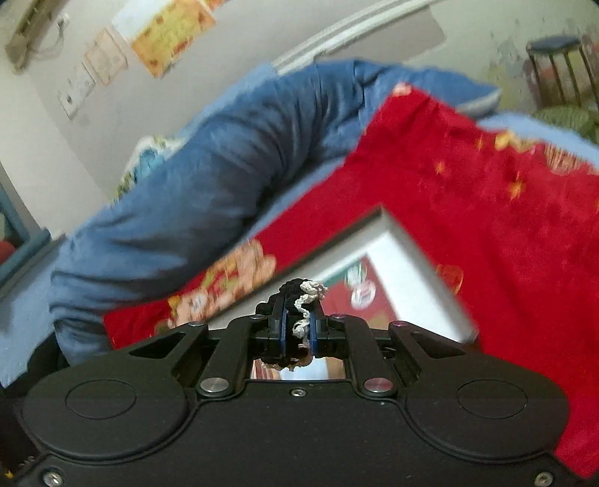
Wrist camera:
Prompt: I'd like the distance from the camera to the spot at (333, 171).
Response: From where the picture was taken, the spot at (333, 171) is about 24.3 in away.

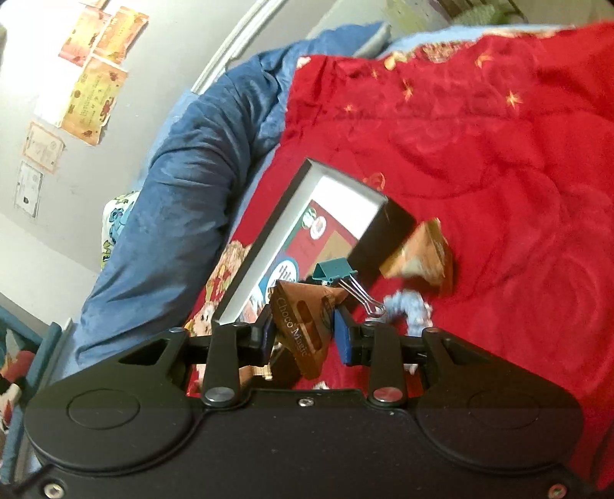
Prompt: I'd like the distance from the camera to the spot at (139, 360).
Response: From where the picture was taken, the spot at (139, 360) is about 2.7 in away.

